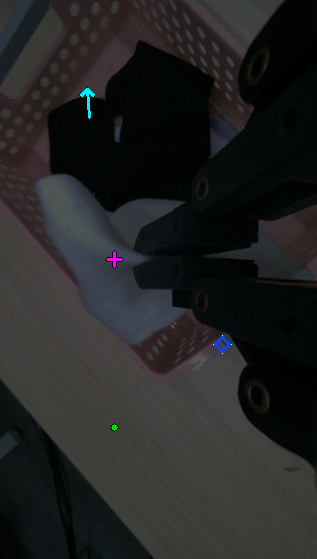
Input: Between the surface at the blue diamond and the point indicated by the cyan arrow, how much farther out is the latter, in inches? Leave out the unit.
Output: 3.2
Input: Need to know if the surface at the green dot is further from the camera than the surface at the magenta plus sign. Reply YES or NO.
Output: YES
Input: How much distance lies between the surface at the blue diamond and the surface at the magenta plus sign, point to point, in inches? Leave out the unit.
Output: 5.1
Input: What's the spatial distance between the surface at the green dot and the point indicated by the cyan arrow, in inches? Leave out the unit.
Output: 15.1
